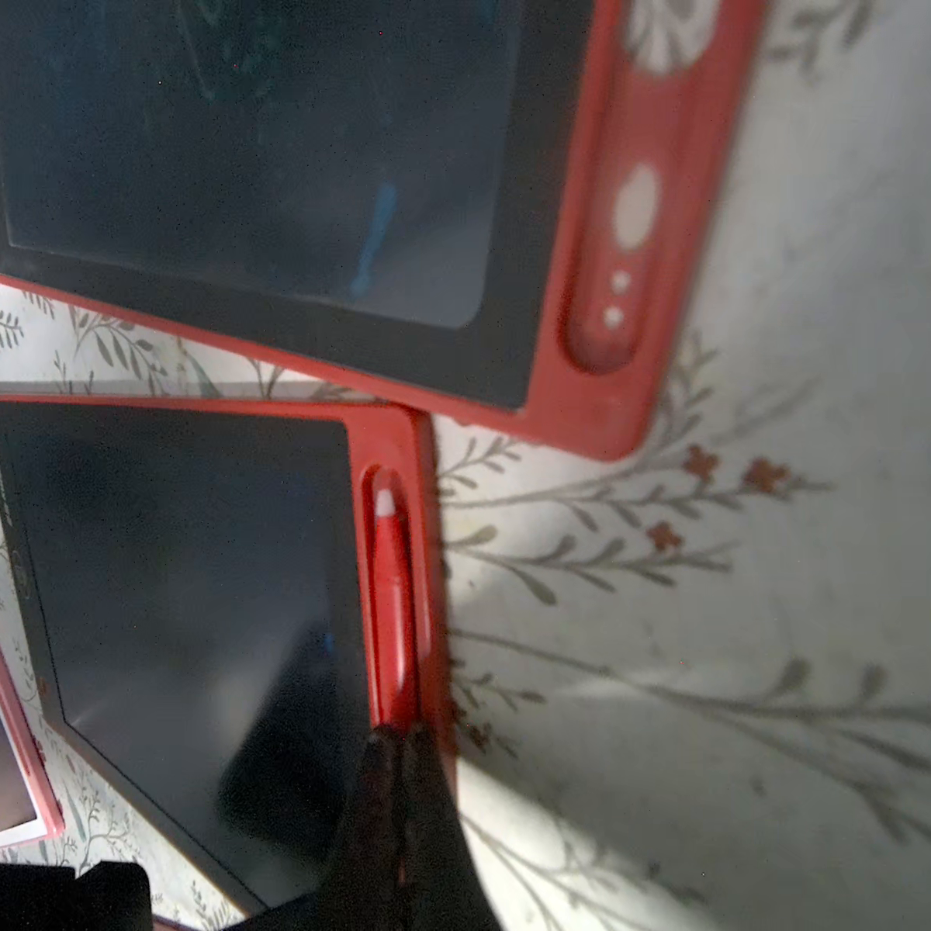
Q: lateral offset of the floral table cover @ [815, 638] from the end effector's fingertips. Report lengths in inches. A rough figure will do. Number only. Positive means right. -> +2
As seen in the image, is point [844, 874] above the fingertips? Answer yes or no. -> No
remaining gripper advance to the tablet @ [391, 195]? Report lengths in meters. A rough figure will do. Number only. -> 0.02
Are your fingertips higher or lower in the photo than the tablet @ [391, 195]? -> Lower
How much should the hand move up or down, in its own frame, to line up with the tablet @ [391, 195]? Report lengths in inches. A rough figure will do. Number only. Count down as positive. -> -3
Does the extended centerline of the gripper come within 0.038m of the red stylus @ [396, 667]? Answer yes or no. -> Yes
